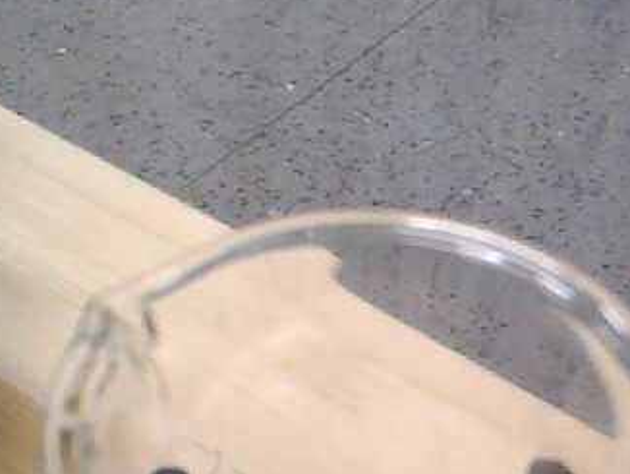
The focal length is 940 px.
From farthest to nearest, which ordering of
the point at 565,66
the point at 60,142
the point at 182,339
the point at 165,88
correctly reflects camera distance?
the point at 565,66
the point at 165,88
the point at 60,142
the point at 182,339

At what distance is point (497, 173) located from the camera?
0.344 m

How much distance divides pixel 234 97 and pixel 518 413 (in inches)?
11.47

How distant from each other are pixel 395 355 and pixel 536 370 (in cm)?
1.4

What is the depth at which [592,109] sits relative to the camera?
376 millimetres

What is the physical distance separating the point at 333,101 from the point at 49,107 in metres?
0.106

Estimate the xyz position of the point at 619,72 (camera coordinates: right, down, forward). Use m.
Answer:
(0.129, -0.069, 0.398)

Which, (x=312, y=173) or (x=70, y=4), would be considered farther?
(x=70, y=4)

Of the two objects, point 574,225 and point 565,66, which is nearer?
point 574,225

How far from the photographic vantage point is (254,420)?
0.092m

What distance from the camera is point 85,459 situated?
7.1cm

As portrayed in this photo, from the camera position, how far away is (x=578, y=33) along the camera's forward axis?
16.54 inches

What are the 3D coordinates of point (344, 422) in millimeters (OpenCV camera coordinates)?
(3, 19, 95)

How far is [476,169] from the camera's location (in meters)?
0.344

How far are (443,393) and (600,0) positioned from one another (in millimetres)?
389

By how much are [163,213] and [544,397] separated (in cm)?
21.1

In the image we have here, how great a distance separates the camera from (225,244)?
8.2cm

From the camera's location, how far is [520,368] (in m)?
0.093

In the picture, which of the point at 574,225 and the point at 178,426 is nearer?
the point at 178,426

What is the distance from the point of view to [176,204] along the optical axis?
0.294m

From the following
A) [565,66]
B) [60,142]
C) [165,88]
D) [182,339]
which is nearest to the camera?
[182,339]

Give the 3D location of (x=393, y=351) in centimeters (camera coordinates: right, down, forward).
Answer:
(0.8, 1.1, 9.4)
